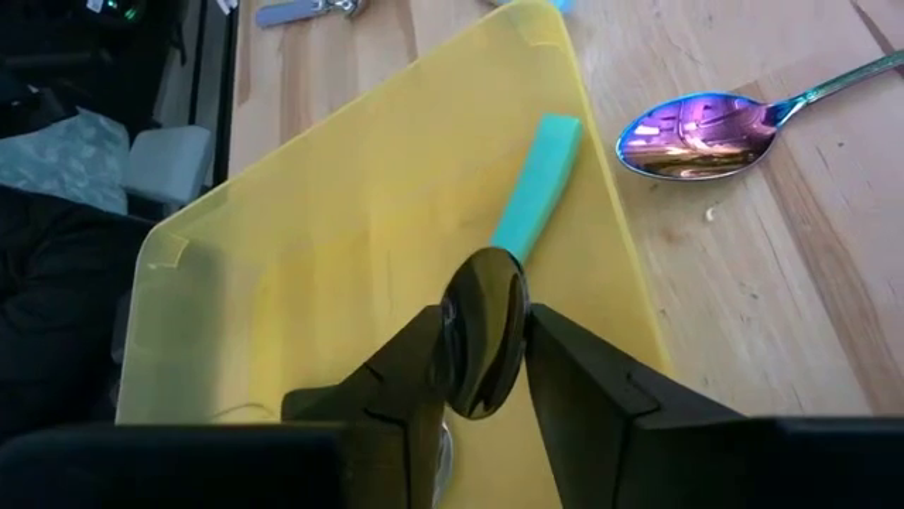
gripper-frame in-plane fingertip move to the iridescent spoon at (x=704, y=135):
Right by 77 millimeters, up by 38 millimeters.
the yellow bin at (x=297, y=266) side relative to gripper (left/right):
Left.
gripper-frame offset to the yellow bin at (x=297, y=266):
Left by 105 millimeters, down by 53 millimeters, forward by 167 millimeters.
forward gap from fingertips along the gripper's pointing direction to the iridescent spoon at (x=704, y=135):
66 millimeters.
